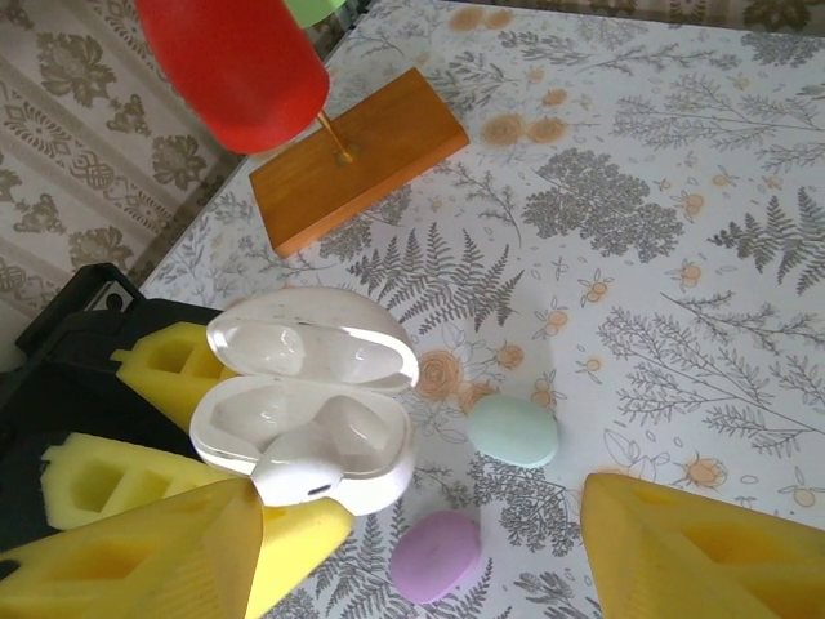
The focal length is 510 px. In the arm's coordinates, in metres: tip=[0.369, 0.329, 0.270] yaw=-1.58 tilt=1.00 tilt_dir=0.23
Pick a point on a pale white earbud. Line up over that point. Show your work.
Pale white earbud: pixel (299, 470)
Going straight down, the gripper lands at: (568, 564)
Gap right in the picture: about -0.019 m
Gap up in the picture: about 0.005 m
Picture right, in the arm's axes = (cos(yaw), sin(yaw)) = (cos(-1.58), sin(-1.58)) = (-0.009, -1.000)
Picture up, in the arm's axes = (-sin(yaw), cos(yaw)) = (1.000, -0.009)
Move = gap right * picture right + gap up * picture up = -0.019 * (-0.009, -1.000) + 0.005 * (1.000, -0.009) = (0.005, 0.019) m
New position = tip + move = (0.369, 0.329) + (0.005, 0.019) = (0.374, 0.348) m
Length of the move = sqrt(0.005^2 + 0.019^2) = 0.01965 m
Lined up to begin with (within 0.02 m)? 0.01965 < 0.02, so yes
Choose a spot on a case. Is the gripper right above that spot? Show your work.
Case: pixel (322, 355)
Going straight down, the gripper lands at: (568, 564)
Gap right in the picture: about -0.019 m
Gap up in the picture: about 0.030 m
Picture right, in the arm's axes = (cos(yaw), sin(yaw)) = (cos(-1.58), sin(-1.58)) = (-0.009, -1.000)
Picture up, in the arm's axes = (-sin(yaw), cos(yaw)) = (1.000, -0.009)
Move = gap right * picture right + gap up * picture up = -0.019 * (-0.009, -1.000) + 0.030 * (1.000, -0.009) = (0.030, 0.019) m
New position = tip + move = (0.369, 0.329) + (0.030, 0.019) = (0.399, 0.348) m
Length of the move = sqrt(0.030^2 + 0.019^2) = 0.036 m
Lined up (within 0.02 m)? 0.036 >= 0.02, so no
